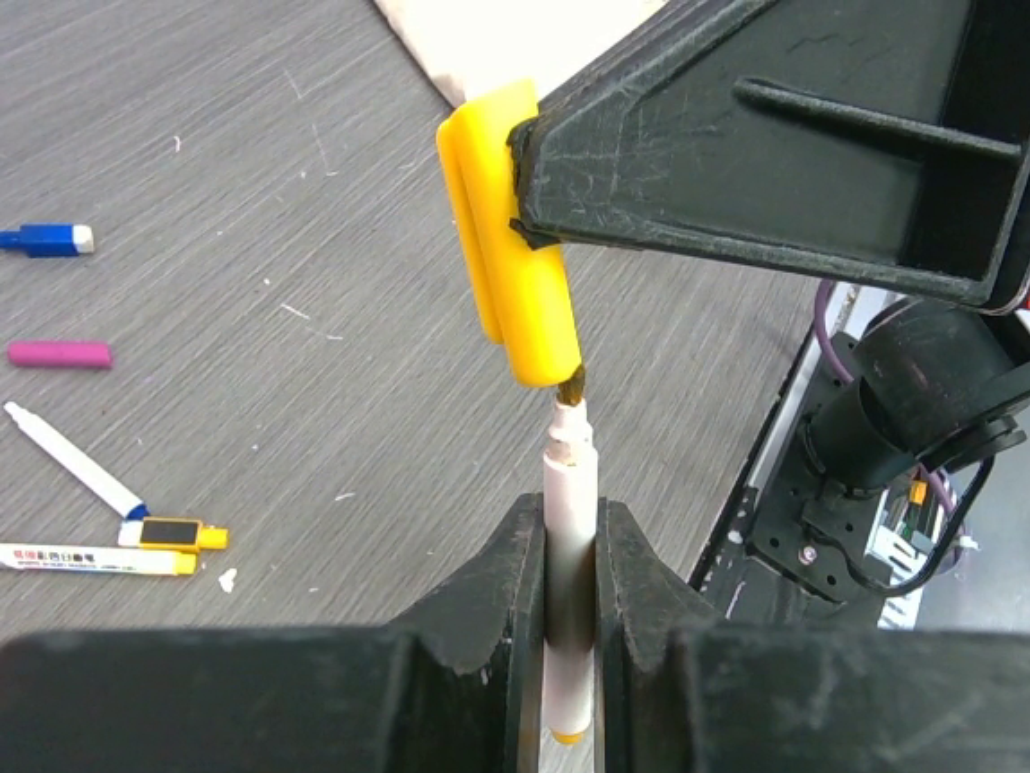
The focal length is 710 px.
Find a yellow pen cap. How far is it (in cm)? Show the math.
Location: (521, 287)
Opposite edges: (482, 97), (533, 387)
Size in pixels = sqrt((533 - 482)**2 + (387 - 97)**2) = 294 px
True size ~ 3.9 cm
Depth = focal length * true size / size in pixels = 710 * 3.9 / 294 = 9.4 cm
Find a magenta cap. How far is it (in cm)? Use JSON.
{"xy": [45, 350], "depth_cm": 33.1}
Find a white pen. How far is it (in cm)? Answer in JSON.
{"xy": [130, 506], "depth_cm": 31.3}
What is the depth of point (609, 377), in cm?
43.7
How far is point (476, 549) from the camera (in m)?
0.361
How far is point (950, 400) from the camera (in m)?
0.333
